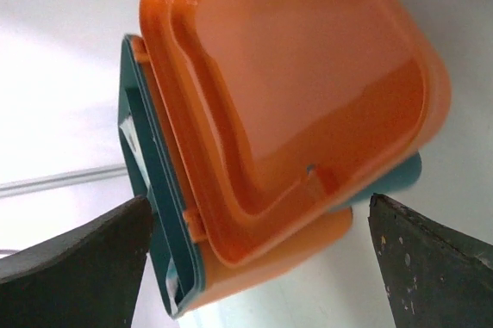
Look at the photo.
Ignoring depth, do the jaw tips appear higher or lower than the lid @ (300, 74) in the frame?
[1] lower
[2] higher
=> 1
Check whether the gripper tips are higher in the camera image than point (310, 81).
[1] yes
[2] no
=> 2
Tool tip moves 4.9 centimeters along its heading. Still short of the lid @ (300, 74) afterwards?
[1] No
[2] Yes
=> 2
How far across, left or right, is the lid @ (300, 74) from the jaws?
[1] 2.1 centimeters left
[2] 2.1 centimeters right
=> 2
